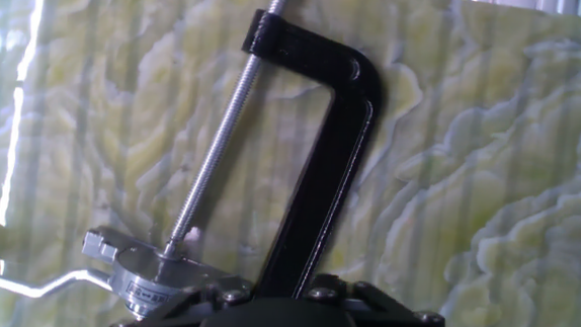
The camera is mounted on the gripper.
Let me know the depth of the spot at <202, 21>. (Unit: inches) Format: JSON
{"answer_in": 16.3}
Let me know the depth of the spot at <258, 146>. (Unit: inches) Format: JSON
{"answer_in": 16.6}
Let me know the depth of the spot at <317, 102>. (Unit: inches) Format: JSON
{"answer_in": 16.6}
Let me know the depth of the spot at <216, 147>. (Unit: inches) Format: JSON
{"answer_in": 15.9}
